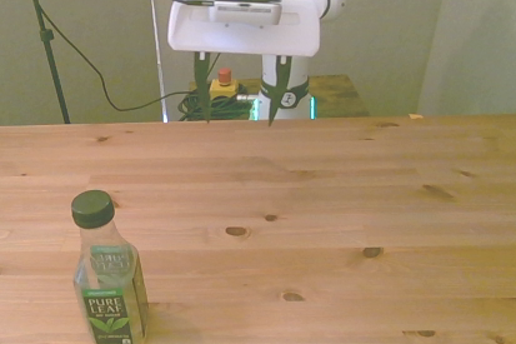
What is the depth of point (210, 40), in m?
0.636
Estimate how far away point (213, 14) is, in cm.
62.7
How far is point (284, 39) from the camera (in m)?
0.627
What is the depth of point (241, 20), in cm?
62.7
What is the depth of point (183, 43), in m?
0.640
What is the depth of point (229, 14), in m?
0.625
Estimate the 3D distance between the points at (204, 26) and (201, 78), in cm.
6.9
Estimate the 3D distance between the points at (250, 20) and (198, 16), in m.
0.068
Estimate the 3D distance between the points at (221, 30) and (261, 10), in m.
0.057
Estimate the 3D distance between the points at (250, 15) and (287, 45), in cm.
6.2
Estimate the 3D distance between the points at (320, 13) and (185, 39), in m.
0.179
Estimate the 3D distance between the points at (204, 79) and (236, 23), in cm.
8.7
